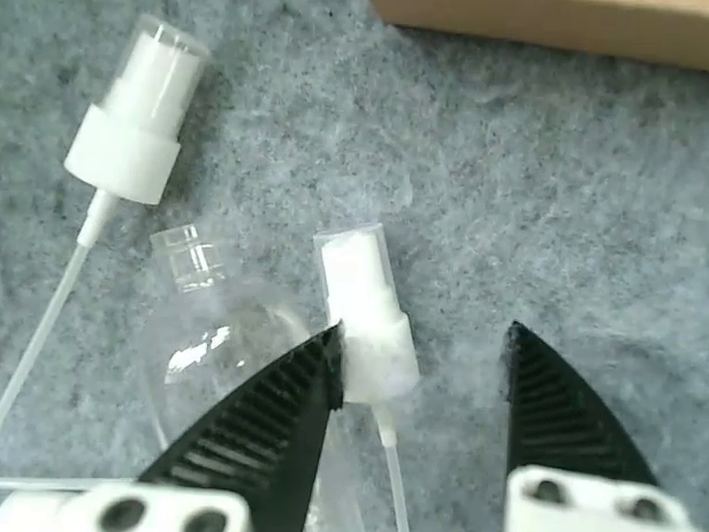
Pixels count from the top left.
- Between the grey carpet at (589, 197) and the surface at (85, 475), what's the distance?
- 6.5 inches.
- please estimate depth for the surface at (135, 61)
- 4.7 inches.
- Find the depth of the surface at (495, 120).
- 5.1 inches.
